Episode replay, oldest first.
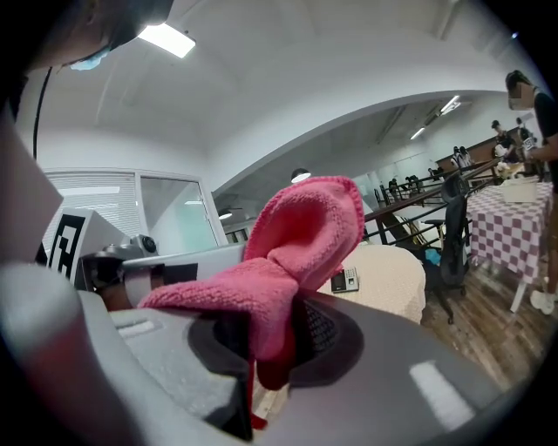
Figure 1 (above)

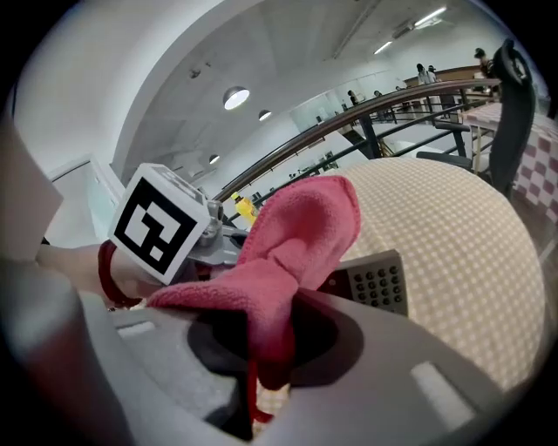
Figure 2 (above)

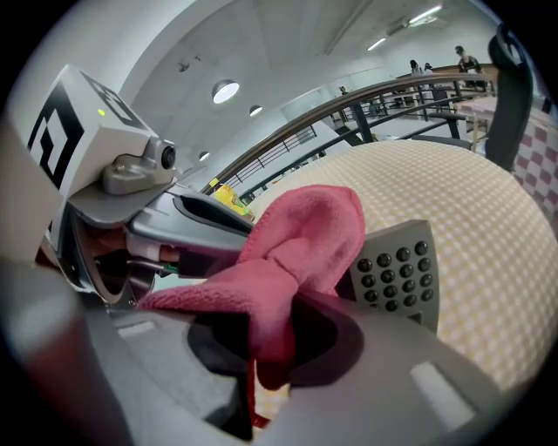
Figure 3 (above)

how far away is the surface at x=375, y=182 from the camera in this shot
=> 0.27 m
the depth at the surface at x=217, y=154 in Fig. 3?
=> 6.02 m
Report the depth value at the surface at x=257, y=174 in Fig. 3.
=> 7.17 m
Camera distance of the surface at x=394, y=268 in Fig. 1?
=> 0.64 m
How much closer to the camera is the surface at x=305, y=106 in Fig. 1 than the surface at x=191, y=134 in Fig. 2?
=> 2.49 m
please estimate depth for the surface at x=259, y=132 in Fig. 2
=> 5.70 m
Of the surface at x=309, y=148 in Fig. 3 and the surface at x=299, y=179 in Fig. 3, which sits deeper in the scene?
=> the surface at x=309, y=148 in Fig. 3
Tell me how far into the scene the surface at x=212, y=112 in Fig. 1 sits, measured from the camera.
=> 2.06 m
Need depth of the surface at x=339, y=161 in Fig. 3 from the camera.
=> 0.47 m
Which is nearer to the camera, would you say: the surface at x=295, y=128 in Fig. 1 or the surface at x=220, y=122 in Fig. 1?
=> the surface at x=295, y=128 in Fig. 1
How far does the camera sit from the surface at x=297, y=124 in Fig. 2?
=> 5.82 m
